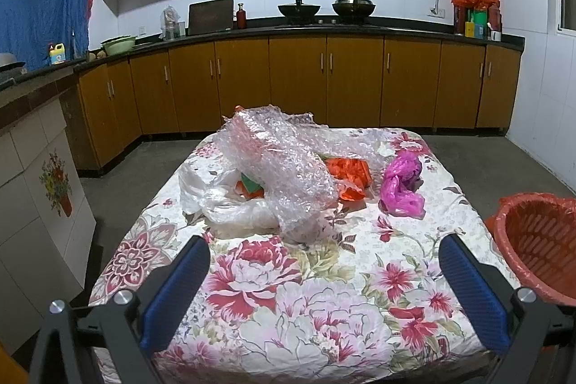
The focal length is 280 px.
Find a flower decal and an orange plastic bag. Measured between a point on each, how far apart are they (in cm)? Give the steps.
Flower decal: at (248, 275), depth ≈ 30.0 cm
Orange plastic bag: at (353, 171), depth ≈ 43.6 cm
Offset across the image ≈ 18.1 cm
Depth offset = 43.6 - 30.0 = 13.6 cm
Straight-line distance = √(offset across the image² + depth offset²) = √(18.1² + 13.6²) = 22.6 cm
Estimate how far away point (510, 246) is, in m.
0.313
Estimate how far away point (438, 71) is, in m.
1.771
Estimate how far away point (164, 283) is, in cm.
7.6
